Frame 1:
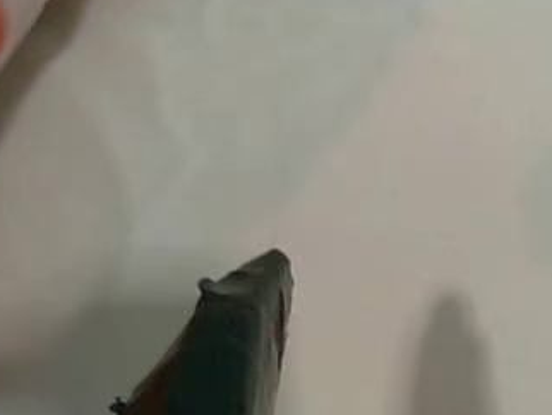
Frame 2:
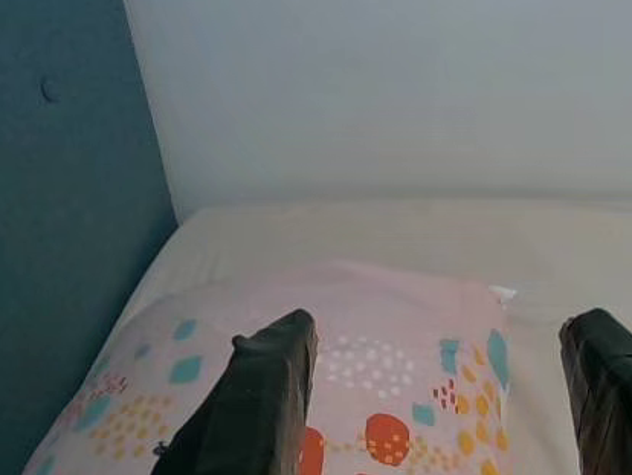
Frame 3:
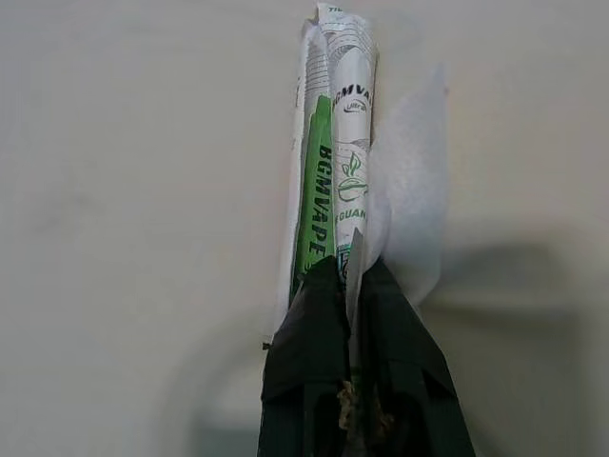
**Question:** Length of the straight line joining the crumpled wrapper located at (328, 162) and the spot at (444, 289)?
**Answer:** 4.8 cm

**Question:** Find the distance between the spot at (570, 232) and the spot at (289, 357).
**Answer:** 7.6 cm

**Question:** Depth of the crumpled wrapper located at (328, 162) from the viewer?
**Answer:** 11.3 cm

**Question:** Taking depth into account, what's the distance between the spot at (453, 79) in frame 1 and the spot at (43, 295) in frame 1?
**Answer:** 10.8 cm

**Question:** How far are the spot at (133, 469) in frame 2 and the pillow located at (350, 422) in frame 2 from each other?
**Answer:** 12.5 cm

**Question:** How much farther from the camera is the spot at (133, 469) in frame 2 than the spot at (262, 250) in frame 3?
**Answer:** 25.4 cm

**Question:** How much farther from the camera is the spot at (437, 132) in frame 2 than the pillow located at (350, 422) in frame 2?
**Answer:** 43.2 cm

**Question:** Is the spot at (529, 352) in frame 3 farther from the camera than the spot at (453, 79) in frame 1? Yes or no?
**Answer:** No

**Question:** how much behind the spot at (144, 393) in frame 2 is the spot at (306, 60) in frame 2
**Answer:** 36.4 cm

